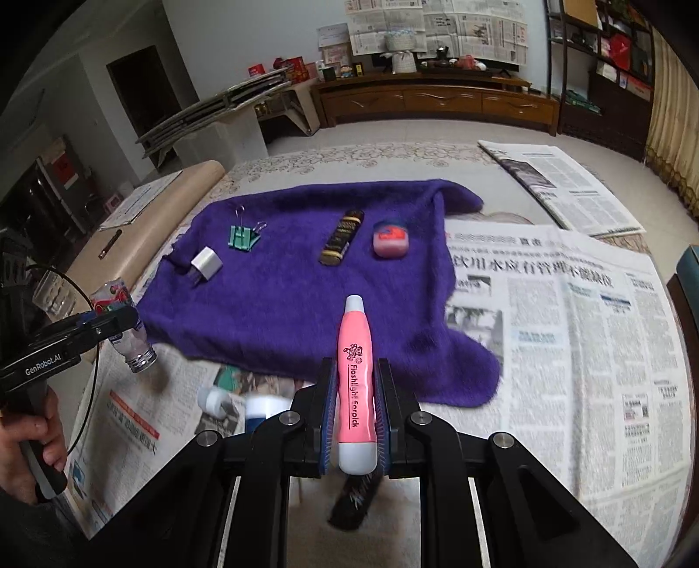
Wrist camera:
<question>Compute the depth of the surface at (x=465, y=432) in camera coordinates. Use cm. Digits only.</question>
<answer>15.5</answer>
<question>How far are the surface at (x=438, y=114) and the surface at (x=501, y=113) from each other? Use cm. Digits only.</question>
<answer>47.0</answer>
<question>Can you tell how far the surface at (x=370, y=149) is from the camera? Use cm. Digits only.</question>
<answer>43.0</answer>
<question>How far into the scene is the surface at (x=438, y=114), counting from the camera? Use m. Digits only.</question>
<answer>1.527</answer>
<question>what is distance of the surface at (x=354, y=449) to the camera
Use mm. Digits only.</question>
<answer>92</answer>
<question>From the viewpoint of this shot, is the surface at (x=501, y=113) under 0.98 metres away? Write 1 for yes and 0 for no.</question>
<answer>0</answer>
